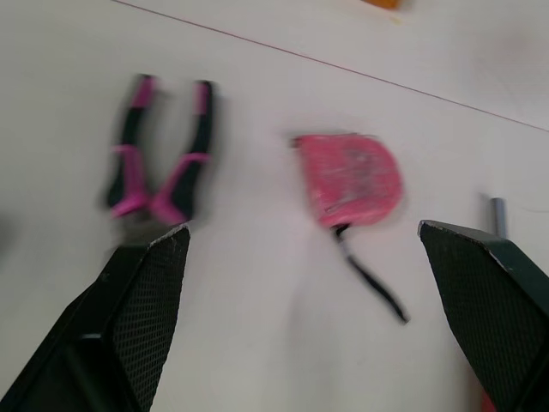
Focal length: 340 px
**Question:** Estimate how far point (470, 341) lies from point (514, 302) in the physical scene.
(A) 0.031 metres (B) 0.051 metres (C) 0.019 metres
**Answer:** C

**Question:** Judge whether point (514, 302) lies more than 0.15 metres away from the camera.
(A) Yes (B) No
**Answer:** B

**Question:** Looking at this photo, is point (443, 237) or point (111, 133) farther from where the picture was taken?
(A) point (111, 133) (B) point (443, 237)
**Answer:** A

**Question:** how far away is point (474, 325) from the camera in this shot
(A) 0.011 metres (B) 0.075 metres (C) 0.040 metres (D) 0.021 metres
**Answer:** B

**Question:** Depth to point (220, 132), please.
(A) 0.052 metres (B) 0.133 metres (C) 0.083 metres (D) 0.214 metres
**Answer:** D

**Question:** How far back from the lens is point (292, 132)?
(A) 0.225 metres (B) 0.108 metres (C) 0.469 metres
**Answer:** A

**Question:** Range to point (470, 341)?
(A) 0.012 metres (B) 0.022 metres (C) 0.041 metres (D) 0.076 metres
**Answer:** D

